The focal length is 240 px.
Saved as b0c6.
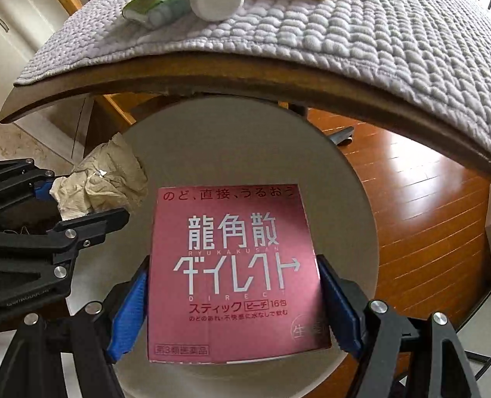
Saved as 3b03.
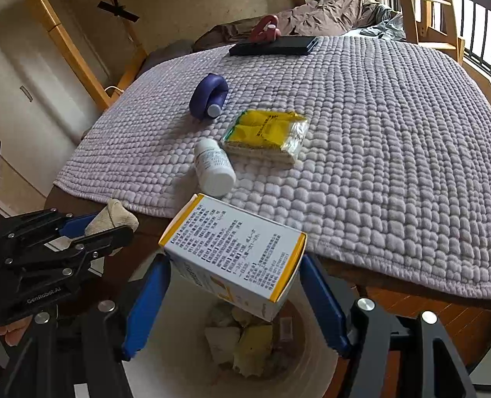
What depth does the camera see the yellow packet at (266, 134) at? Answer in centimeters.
Its depth is about 21.3 centimetres.

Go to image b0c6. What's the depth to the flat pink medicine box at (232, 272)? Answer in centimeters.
It's 10.1 centimetres away.

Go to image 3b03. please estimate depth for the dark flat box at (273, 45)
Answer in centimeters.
Its depth is about 35.1 centimetres.

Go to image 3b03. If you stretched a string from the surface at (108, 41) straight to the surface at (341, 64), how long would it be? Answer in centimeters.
The distance is about 229.5 centimetres.

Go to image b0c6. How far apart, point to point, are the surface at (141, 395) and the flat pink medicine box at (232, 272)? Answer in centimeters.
Best guess: 15.9 centimetres.

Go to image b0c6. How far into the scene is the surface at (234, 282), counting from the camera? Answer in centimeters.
The depth is 9.8 centimetres.

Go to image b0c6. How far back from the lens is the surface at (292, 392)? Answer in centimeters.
That's 13.0 centimetres.

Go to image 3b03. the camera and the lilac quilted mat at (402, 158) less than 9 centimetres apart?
Nope

